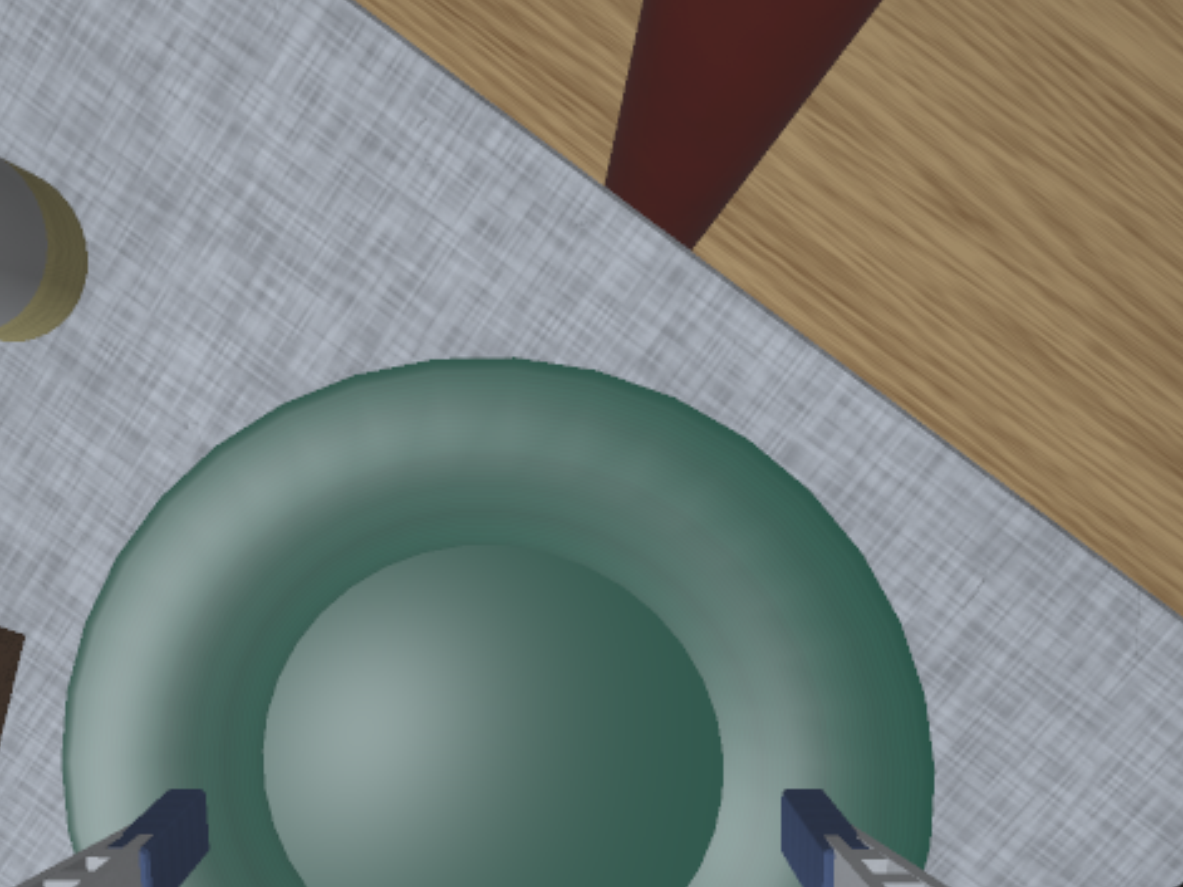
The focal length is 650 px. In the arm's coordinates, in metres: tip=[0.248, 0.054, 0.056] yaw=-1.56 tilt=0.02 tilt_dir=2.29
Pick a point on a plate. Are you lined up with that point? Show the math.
Plate: pixel (496, 732)
Where the gripper would land: (513, 678)
Gap right in the picture ≈ -0.005 m
Gap up in the picture ≈ -0.016 m
Picture right, in the arm's axes = (cos(yaw), sin(yaw)) = (cos(-1.56), sin(-1.56)) = (0.011, -1.000)
Picture up, in the arm's axes = (-sin(yaw), cos(yaw)) = (1.000, 0.011)
Move = gap right · picture right + gap up · picture up = -0.005 · (0.011, -1.000) + (-0.016) · (1.000, 0.011) = (-0.016, 0.005) m
New position = tip + move = (0.248, 0.054) + (-0.016, 0.005) = (0.232, 0.059) m
Distance to move = √((-0.016)² + 0.005²) = 0.017 m
Lined up (within 0.02 m)? 0.017 < 0.02, so yes
